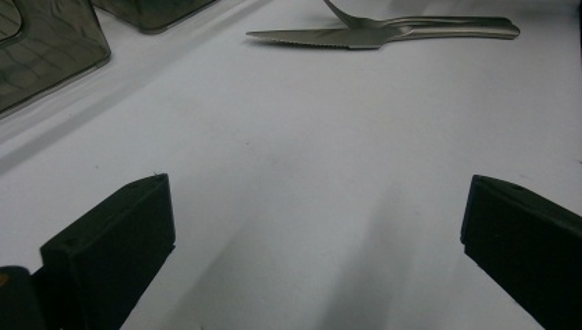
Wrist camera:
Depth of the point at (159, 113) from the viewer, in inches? around 6 inches
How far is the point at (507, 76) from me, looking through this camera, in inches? around 9 inches
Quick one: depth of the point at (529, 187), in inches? around 6 inches
